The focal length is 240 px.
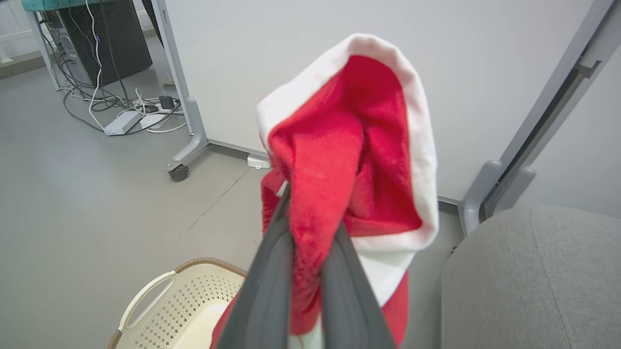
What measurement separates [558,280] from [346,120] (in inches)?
13.75

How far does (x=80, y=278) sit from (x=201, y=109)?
605mm

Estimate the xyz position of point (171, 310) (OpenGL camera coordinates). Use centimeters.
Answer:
(-27.0, -27.4, -45.8)

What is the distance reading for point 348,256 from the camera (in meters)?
0.07

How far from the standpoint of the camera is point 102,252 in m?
0.63

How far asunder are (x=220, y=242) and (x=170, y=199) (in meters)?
0.27

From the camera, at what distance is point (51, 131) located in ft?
3.60

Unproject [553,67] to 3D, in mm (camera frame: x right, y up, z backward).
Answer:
(492, 212, -447)

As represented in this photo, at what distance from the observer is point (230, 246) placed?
662 mm

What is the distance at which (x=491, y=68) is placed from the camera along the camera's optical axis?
0.49 m

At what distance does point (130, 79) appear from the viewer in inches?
65.87

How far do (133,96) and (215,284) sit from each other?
4.660ft

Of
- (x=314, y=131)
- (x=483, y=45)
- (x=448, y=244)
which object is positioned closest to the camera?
(x=314, y=131)

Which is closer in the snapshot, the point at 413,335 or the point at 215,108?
the point at 413,335

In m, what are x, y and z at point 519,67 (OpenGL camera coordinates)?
(0.437, 0.217, -0.469)

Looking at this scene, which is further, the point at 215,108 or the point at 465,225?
the point at 215,108

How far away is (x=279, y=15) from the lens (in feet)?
1.88

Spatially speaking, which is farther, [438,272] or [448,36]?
[438,272]

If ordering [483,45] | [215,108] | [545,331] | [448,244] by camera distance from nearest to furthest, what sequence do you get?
[545,331] < [483,45] < [448,244] < [215,108]

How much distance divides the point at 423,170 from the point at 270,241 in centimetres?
5.7

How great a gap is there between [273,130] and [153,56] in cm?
262.9

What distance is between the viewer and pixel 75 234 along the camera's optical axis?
2.210ft

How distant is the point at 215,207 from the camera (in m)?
0.77
